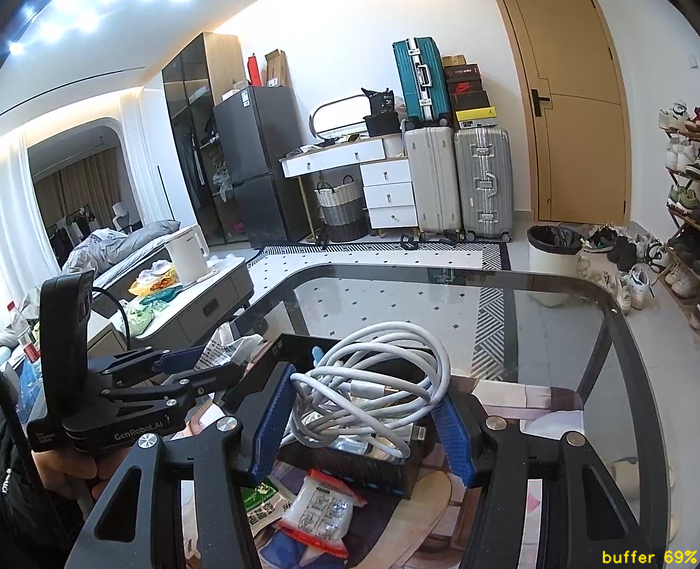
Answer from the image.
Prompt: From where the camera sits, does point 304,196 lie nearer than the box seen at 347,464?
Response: no

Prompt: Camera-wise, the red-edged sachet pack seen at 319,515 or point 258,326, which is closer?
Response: It's the red-edged sachet pack seen at 319,515.

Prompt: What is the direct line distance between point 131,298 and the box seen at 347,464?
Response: Somewhere around 1.43 m.

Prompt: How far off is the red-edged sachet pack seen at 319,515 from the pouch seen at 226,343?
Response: ~0.16 m

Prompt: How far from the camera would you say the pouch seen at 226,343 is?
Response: Roughly 0.22 m from the viewpoint.

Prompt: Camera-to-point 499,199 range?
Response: Roughly 1.53 m from the viewpoint.

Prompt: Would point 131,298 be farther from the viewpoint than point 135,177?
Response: no

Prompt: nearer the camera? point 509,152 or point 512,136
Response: Point 509,152.

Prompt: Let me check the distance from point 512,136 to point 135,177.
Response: About 4.03 m apart.

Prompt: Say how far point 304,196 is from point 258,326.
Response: Close to 2.00 m.

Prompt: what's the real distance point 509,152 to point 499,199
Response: 0.31 m

